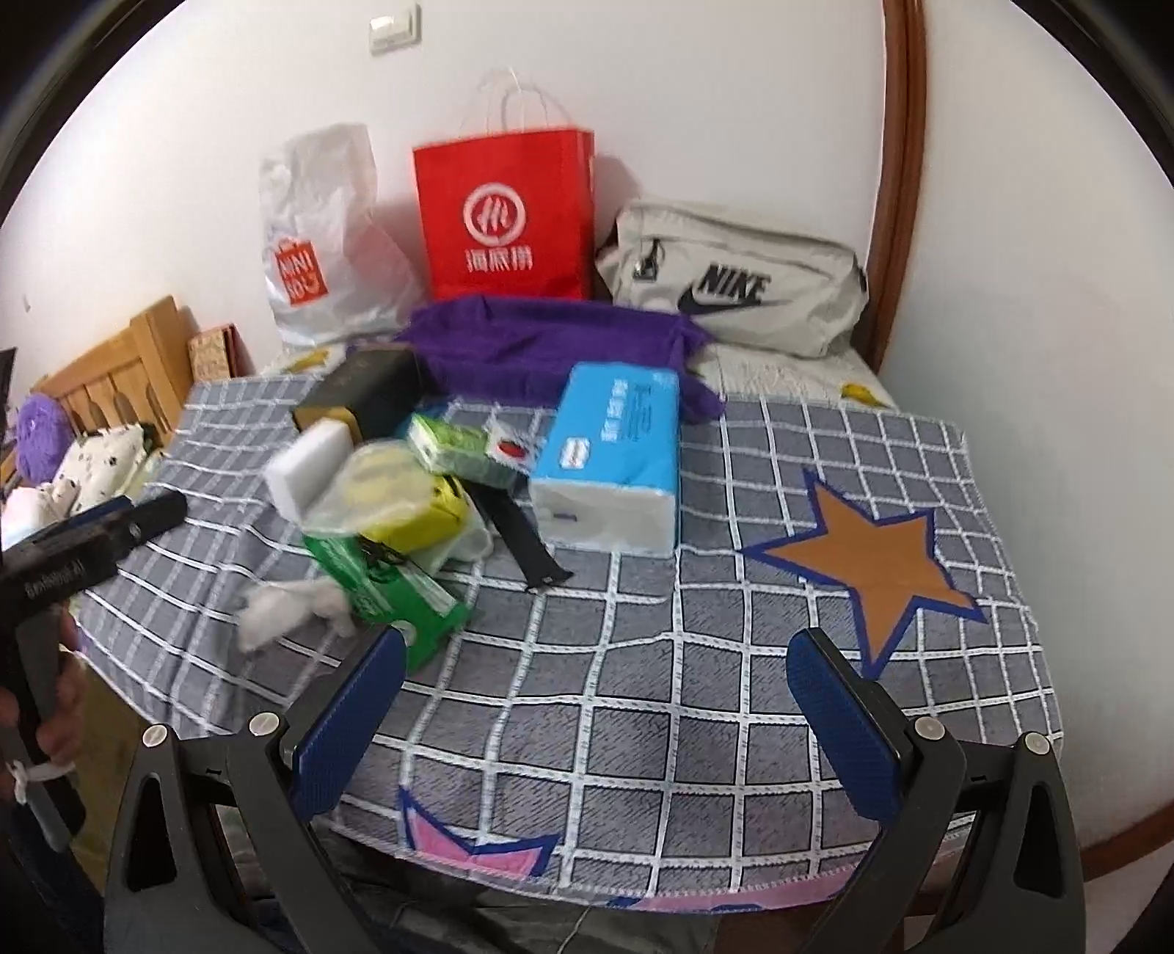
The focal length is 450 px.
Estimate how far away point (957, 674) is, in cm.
20.9
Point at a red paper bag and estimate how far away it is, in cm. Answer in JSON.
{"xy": [507, 203], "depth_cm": 48.9}
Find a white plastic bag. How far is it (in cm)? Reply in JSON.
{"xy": [340, 279], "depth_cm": 48.8}
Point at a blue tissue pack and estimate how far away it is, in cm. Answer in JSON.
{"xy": [605, 478], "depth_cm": 26.3}
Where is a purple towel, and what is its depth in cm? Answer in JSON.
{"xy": [491, 349], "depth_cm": 50.7}
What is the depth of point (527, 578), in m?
0.271
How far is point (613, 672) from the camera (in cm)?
21.4
